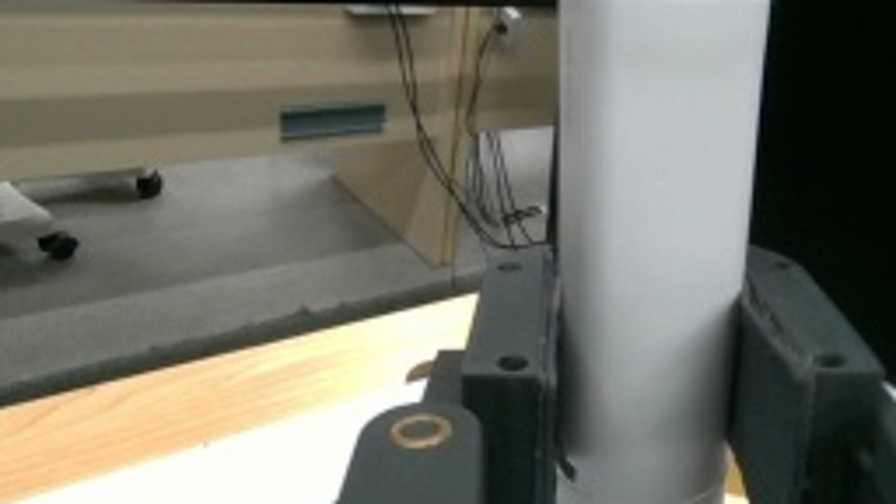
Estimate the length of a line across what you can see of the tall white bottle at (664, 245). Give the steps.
Actual size: about 2.1 cm
Edges: (561, 242), (743, 249)
Size in the image = sqrt((743 - 561)^2 + (249 - 242)^2) = 182 px
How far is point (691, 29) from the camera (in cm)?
7.8
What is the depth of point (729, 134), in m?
0.083
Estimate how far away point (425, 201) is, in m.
1.776
